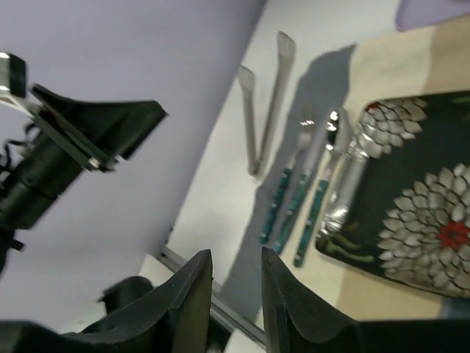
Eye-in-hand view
Would the centre of the photo get closer to the dark patterned plate at <435, 210> if the dark patterned plate at <435, 210> were nudged slightly leftward?

yes

Suppose the image were accidentally flipped top-to-bottom. On which side of centre would the dark patterned plate at <435, 210> then be, left or right?

right

